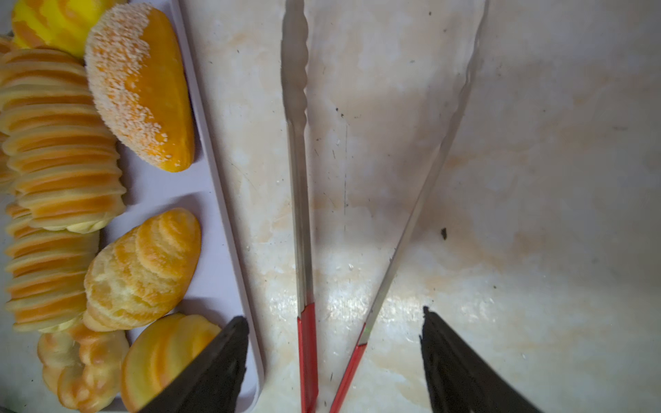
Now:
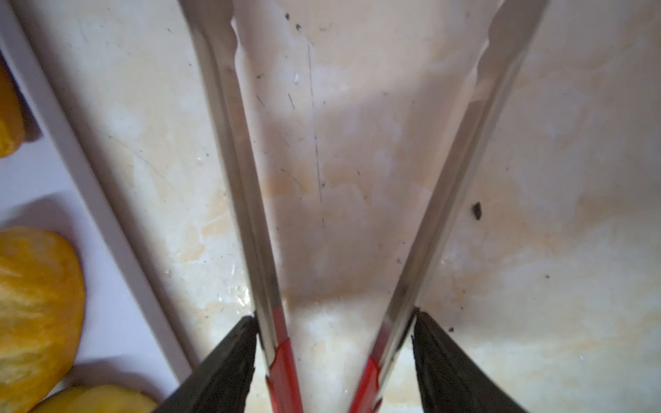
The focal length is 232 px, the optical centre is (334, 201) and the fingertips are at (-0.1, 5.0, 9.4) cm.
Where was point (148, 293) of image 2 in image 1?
[236, 259]
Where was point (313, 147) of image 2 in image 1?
[343, 181]
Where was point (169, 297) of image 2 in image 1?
[245, 263]
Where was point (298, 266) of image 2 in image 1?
[326, 255]
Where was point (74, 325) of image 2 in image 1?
[191, 271]
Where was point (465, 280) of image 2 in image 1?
[435, 281]
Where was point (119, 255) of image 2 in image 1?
[227, 233]
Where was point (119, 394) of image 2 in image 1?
[206, 322]
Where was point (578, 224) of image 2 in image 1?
[515, 252]
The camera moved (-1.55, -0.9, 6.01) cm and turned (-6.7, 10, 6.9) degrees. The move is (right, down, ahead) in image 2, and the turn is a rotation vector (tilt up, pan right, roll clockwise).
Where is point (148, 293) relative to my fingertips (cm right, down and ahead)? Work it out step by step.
In image 1: (236, 259)
Lens distortion: small
Corrected for the turn = (236, 259) rotated by (6.7, -10, -6.9) degrees = (194, 249)
Shift in x = 194 - 148 = 46 px
Pixels from centre = 194 - 334 = -140 px
Depth = (focal length * move right - pixels from centre * move ahead) / shift = (232 * (-1.55) - (-140) * 6.01) / 46 = (-359.6 - (-841.4)) / 46 = 481.8 / 46 = 10.5 cm
Right of the camera: about -8.5 cm
Down from the camera: about 3.9 cm
Offset = (right, down, depth) - fingertips = (-8.5, 3.9, 10.5) - (-0.1, 5.0, 9.4) = (-8.4, -1.1, 1.1) cm
Between the fingers? no
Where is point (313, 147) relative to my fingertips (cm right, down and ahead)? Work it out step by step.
In image 1: (343, 181)
Lens distortion: small
Corrected for the turn = (343, 181) rotated by (6.7, -10, -6.9) degrees = (298, 154)
Shift in x = 298 - 313 = -15 px
Pixels from centre = 298 - 334 = -36 px
Depth = (focal length * move right - pixels from centre * move ahead) / shift = (232 * (-1.55) - (-36) * 6.01) / (-15) = (-359.6 - (-216.36)) / (-15) = -143.24 / (-15) = 9.5 cm
Right of the camera = (x - centre x) * depth / focal length = (313 - 334) * 9.5 / 232 = -0.9 cm
Down from the camera = (y - centre y) * depth / focal length = (147 - 201) * 9.5 / 232 = -2.2 cm
Offset = (right, down, depth) - fingertips = (-0.9, -2.2, 9.5) - (-0.1, 5.0, 9.4) = (-0.8, -7.2, 0.1) cm
Between the fingers? no
